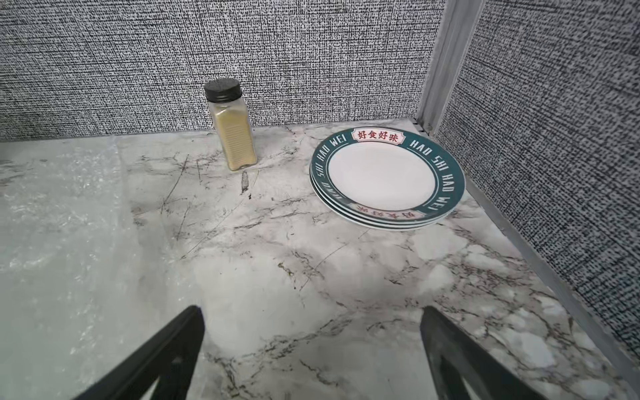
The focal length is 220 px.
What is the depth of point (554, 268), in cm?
26.1
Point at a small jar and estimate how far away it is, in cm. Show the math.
Pixel: (227, 107)
Endpoints: (215, 128), (248, 118)
Apparent span = sqrt((248 - 215)**2 + (128 - 118)**2) = 34 px
Actual span ~ 4.3 cm
Depth = focal length * actual span / apparent span = 220 * 4.3 / 34 = 27.8 cm
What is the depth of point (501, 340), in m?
0.170
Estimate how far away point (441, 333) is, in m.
0.084
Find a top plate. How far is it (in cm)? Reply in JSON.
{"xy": [383, 171], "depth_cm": 31.4}
